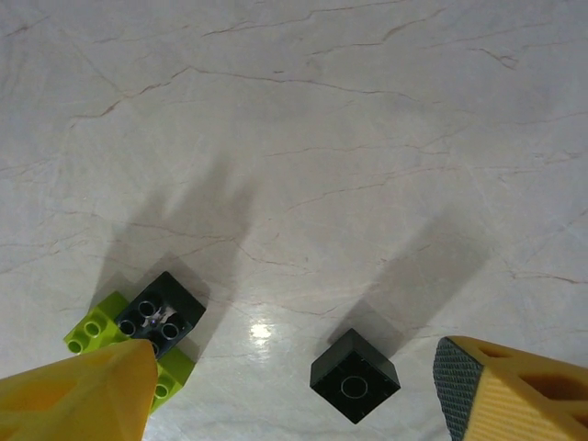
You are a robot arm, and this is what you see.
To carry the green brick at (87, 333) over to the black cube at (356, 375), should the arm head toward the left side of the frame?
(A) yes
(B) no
(B) no
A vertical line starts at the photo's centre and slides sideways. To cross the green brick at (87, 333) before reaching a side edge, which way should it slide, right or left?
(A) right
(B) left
(B) left
